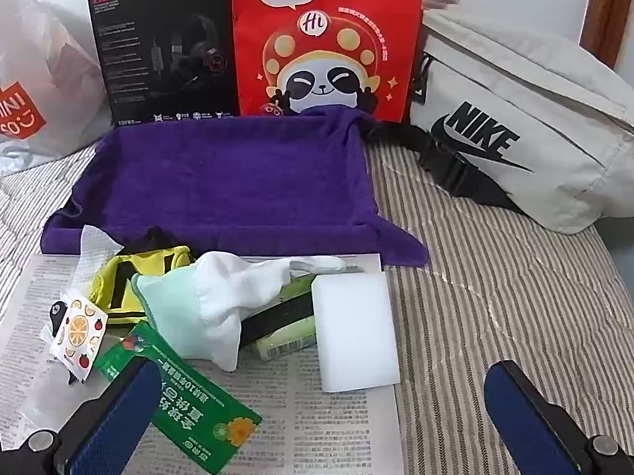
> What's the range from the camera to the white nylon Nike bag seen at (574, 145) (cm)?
Roughly 31.4cm from the viewpoint.
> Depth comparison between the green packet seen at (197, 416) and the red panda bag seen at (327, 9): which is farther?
The red panda bag is more distant.
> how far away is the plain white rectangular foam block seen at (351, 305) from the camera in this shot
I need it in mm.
260mm from the camera.
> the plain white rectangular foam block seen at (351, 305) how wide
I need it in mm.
I'd say 54mm.
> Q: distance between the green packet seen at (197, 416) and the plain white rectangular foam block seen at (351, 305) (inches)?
Roughly 5.3in in a straight line.
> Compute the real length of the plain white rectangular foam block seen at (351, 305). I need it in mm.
Around 81mm long.
